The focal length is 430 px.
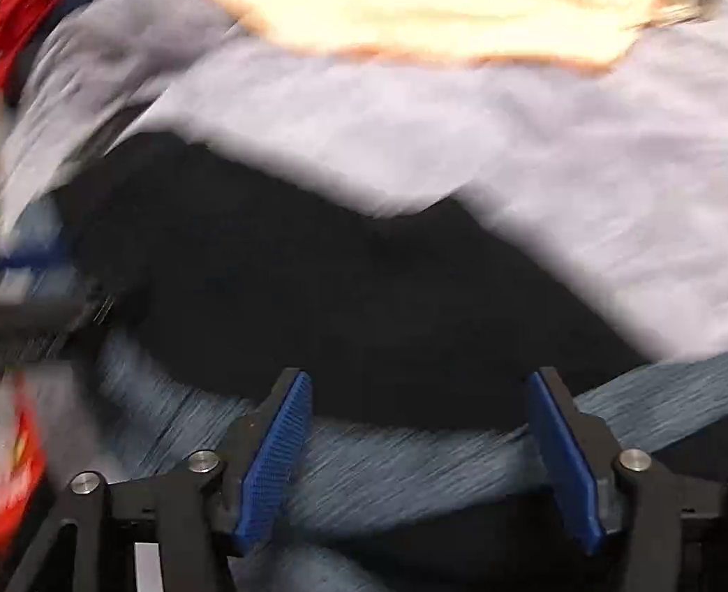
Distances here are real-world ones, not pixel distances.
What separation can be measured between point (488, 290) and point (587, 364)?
5.4cm

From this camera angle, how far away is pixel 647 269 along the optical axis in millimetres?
202

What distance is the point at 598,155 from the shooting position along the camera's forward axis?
10.77 inches

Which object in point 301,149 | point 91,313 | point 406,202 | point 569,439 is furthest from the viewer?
point 301,149

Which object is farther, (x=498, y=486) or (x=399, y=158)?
(x=399, y=158)

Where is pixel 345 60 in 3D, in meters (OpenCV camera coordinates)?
(-0.027, -0.262, 0.431)

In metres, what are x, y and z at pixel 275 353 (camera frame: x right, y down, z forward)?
(-0.039, 0.025, 0.186)

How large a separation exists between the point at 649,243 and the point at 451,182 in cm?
13.4

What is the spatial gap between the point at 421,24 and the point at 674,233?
40.7 centimetres

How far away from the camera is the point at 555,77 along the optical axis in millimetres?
350

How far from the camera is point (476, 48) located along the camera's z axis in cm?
39.4

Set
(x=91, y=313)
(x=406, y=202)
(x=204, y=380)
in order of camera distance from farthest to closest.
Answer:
(x=406, y=202), (x=204, y=380), (x=91, y=313)

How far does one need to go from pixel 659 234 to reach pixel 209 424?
0.268 m

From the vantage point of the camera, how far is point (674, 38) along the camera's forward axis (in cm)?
42.6

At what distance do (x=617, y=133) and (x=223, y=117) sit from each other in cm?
35.9

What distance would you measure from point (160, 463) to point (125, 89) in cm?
53.6

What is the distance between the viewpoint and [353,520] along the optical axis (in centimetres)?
14.1

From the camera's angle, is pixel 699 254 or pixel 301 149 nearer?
pixel 699 254

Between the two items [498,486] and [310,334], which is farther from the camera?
[310,334]

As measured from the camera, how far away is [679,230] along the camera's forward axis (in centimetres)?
21.6

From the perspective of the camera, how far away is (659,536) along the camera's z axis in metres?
0.051

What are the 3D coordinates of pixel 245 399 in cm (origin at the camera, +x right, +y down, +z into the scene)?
(-5.1, 4.4, 17.6)

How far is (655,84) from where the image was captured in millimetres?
328
